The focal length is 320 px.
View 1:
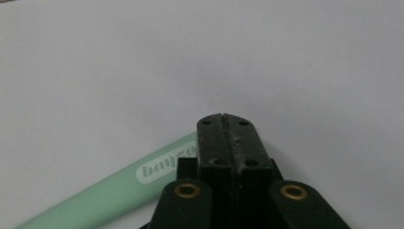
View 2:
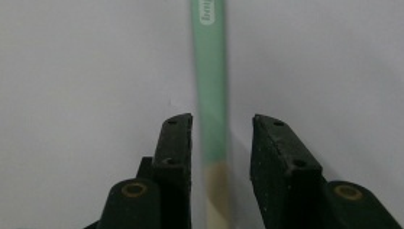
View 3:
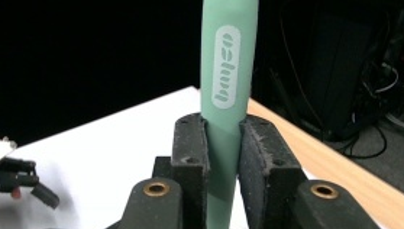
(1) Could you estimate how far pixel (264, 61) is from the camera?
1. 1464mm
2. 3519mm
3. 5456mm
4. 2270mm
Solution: 1.
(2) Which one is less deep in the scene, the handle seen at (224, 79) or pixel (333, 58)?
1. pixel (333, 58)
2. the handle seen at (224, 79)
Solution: 2.
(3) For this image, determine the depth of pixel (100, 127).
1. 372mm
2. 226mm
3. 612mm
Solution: 3.
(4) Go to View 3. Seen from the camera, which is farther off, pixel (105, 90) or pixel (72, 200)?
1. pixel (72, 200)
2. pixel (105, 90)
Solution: 2.
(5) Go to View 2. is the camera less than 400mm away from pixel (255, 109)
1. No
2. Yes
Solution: 2.
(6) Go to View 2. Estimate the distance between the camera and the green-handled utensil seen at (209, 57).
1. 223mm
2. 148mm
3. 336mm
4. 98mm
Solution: 2.
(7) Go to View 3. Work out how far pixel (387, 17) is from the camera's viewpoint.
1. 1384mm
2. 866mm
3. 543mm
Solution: 1.
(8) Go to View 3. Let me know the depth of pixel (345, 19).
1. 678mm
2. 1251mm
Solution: 2.
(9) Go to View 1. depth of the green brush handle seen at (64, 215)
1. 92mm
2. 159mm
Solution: 1.
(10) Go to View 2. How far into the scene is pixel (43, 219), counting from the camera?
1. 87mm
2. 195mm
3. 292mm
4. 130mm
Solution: 4.
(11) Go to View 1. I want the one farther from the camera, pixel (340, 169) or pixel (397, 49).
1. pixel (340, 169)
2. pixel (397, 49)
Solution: 2.
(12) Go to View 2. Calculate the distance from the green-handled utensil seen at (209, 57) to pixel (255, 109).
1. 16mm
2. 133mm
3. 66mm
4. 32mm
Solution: 4.
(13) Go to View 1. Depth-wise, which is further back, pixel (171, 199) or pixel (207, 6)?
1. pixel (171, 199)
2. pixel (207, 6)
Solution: 2.
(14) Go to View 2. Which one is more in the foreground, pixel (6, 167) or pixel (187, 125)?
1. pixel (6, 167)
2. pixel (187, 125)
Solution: 2.
